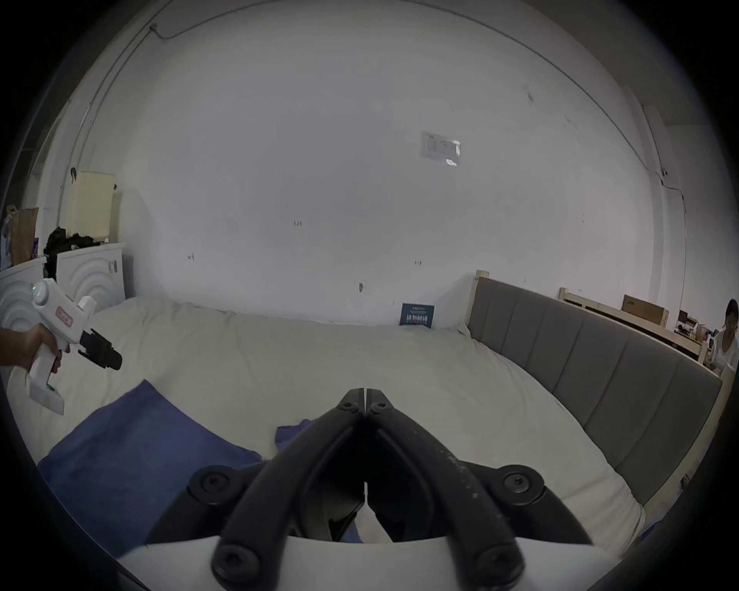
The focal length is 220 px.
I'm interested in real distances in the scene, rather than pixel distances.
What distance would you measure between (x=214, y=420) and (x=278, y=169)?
1065mm

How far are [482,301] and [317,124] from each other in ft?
3.966

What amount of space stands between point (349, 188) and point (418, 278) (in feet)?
1.860

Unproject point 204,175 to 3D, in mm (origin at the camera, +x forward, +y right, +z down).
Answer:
(858, -913, -670)

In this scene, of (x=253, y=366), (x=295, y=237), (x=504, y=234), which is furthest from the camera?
(x=504, y=234)

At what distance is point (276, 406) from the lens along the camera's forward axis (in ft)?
1.410

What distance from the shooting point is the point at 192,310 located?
2.790ft

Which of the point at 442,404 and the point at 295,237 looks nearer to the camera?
the point at 442,404

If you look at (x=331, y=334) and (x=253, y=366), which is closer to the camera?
(x=253, y=366)

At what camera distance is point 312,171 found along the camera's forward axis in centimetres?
92.8

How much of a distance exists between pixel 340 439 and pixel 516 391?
0.677 meters

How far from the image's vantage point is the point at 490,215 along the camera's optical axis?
1049mm

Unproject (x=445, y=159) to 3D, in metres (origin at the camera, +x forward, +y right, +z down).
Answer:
(0.964, 0.397, -0.719)

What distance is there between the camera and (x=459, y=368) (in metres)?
0.682

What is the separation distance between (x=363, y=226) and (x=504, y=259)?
828 mm

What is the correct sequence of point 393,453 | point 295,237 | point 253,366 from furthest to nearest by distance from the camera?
1. point 295,237
2. point 253,366
3. point 393,453

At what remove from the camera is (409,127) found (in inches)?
35.86

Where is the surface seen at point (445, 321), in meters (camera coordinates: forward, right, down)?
(1.157, 0.418, 0.141)

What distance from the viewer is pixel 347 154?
3.031ft

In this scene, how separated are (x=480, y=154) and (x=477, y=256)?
0.602m

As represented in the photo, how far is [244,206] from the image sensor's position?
930mm

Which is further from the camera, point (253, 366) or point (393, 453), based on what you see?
point (253, 366)

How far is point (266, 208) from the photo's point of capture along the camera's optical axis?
947 millimetres
